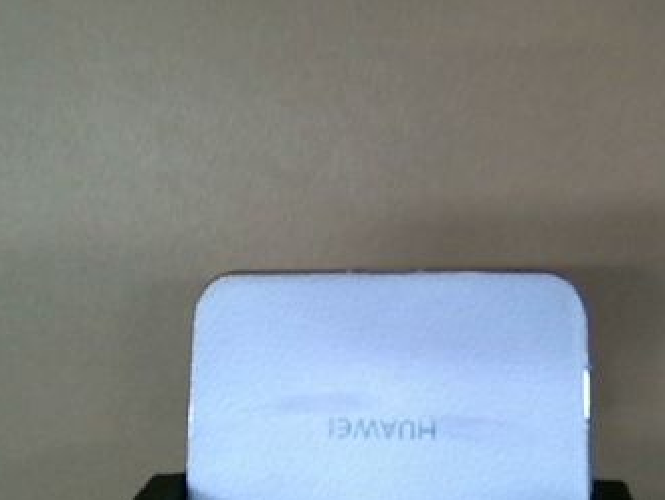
Prompt: The phone @ column 387, row 434 and the spot at column 235, row 156: how much farther off is the second one? (Unit: m) No need to be exact.
Response: 0.05

Prompt: Of the spot at column 544, row 347 and the spot at column 197, row 252, which has the smaller depth?
Response: spot at column 544, row 347

Prompt: What is the depth value of the spot at column 184, row 126? (Unit: m) No need to be exact.
Response: 0.19

Prompt: I want to know how far the spot at column 544, row 347 is from the phone @ column 387, row 434. (Unit: m) No need to be exact.
Response: 0.03

Prompt: Am I right that the spot at column 409, row 39 is closer to the camera than the spot at column 225, row 347, or not? (Y/N)
Response: N

Prompt: Are the camera and the spot at column 625, row 330 separated by more than 0.13 m? (Y/N)
Response: Y

